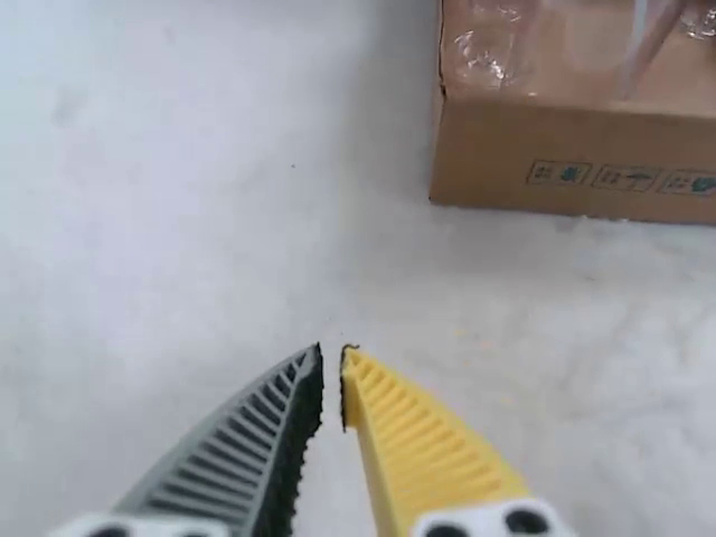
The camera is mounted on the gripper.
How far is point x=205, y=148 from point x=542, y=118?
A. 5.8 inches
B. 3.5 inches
A
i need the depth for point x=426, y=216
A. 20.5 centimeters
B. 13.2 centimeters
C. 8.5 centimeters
A
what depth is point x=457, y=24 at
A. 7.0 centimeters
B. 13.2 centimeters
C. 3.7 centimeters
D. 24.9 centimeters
D
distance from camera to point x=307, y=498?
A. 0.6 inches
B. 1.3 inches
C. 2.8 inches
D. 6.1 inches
D
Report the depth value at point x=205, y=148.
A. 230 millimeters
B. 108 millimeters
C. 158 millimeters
A
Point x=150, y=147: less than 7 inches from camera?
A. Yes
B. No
B
